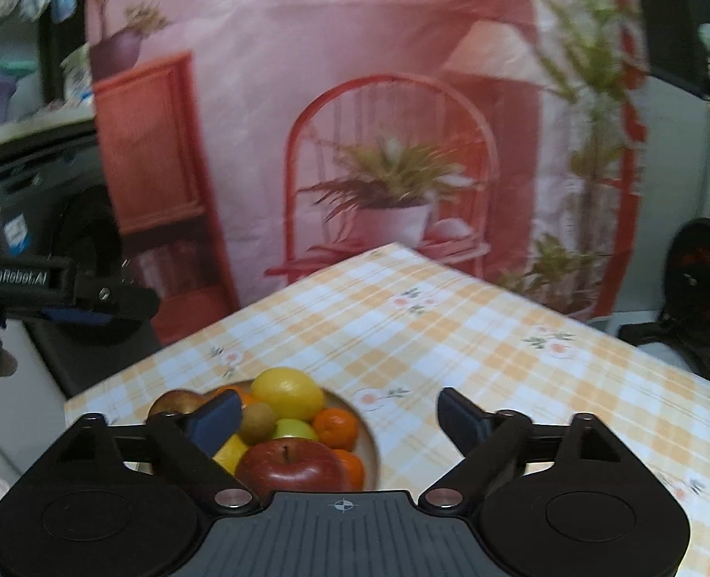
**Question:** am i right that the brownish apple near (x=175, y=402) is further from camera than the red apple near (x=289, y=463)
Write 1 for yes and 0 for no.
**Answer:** 1

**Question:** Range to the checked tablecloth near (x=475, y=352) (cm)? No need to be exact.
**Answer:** ~37cm

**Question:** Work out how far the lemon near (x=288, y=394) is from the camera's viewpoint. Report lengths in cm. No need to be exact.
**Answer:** ~27cm

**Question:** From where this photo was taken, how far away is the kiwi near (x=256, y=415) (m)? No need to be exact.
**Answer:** ~0.22m

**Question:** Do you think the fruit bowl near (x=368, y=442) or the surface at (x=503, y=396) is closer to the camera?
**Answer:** The fruit bowl near (x=368, y=442)

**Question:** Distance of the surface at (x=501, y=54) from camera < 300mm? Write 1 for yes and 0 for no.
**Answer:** 0

